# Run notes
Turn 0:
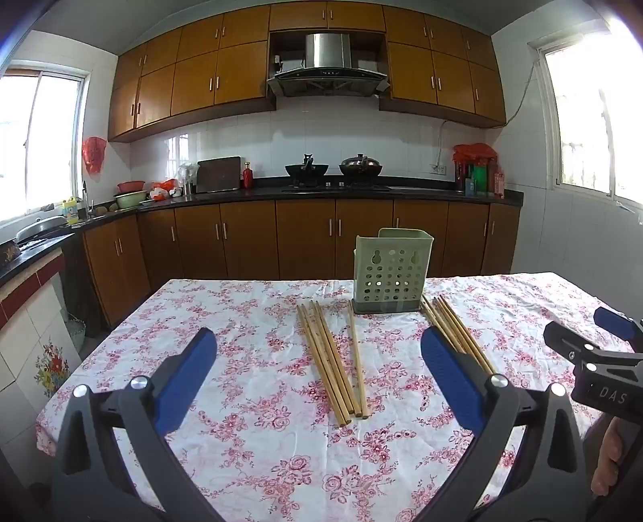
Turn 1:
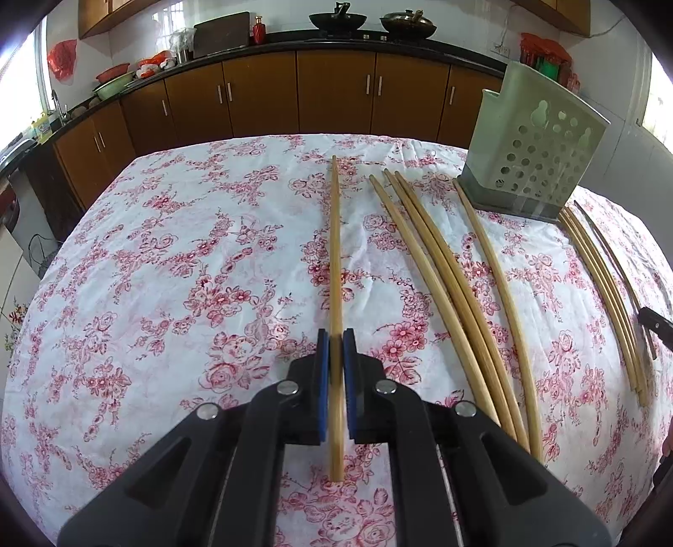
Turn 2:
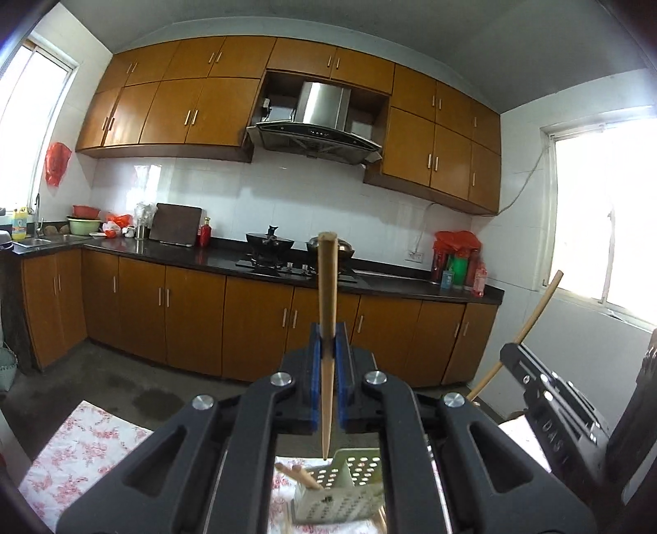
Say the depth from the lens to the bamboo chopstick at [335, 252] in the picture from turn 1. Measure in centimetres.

16

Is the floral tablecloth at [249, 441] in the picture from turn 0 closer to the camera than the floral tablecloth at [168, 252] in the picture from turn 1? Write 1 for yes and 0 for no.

0

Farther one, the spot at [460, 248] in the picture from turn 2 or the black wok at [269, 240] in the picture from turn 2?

spot at [460, 248] in the picture from turn 2

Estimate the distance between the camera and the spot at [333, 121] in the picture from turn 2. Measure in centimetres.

142

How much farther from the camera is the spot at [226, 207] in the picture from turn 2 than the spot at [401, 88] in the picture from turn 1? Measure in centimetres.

73

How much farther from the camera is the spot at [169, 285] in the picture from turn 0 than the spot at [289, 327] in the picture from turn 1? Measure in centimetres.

38

